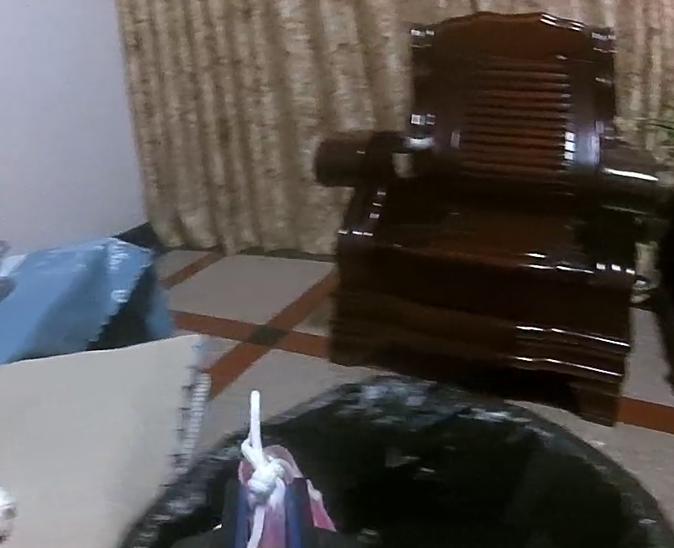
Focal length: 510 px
Q1. If you measured straight from the black bin at x=638, y=528 to point x=81, y=167 with a ruler, what would you get?
A1. About 2.55 meters, straight-line.

Q2. If you measured straight from point x=560, y=34 to point x=294, y=61 with a ruler, what would you get?
A2. About 1.11 meters, straight-line.

Q3. If you measured straight from point x=349, y=104 to the armchair at x=498, y=228 with a ruler, what would you get?
A3. About 0.96 meters, straight-line.

Q4. If you measured straight from point x=390, y=268 to point x=268, y=257 with a ruler, what would you get?
A4. About 1.21 meters, straight-line.

Q5. Can you tell me whether the armchair at x=498, y=228 or the black bin at x=638, y=528 is closer to the camera?
A5. The black bin is nearer.

